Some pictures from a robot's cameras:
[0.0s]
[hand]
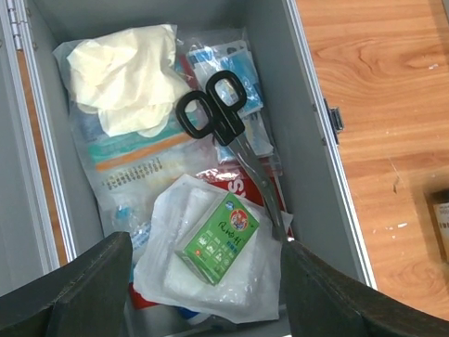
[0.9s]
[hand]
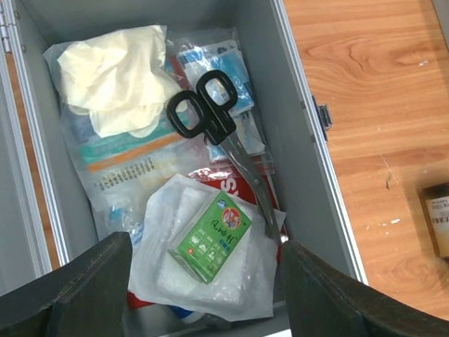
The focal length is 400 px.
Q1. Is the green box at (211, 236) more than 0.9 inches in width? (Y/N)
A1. Y

